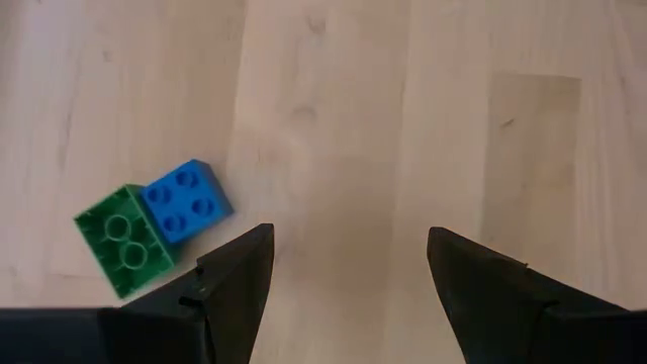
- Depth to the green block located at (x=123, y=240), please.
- Roughly 15.9 cm from the viewpoint.
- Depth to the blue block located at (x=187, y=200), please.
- Roughly 15.9 cm from the viewpoint.
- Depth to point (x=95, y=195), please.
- Roughly 18.0 cm from the viewpoint.
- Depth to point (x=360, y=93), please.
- Roughly 17.9 cm from the viewpoint.
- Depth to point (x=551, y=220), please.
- Roughly 17.0 cm from the viewpoint.
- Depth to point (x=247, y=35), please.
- Roughly 18.4 cm from the viewpoint.
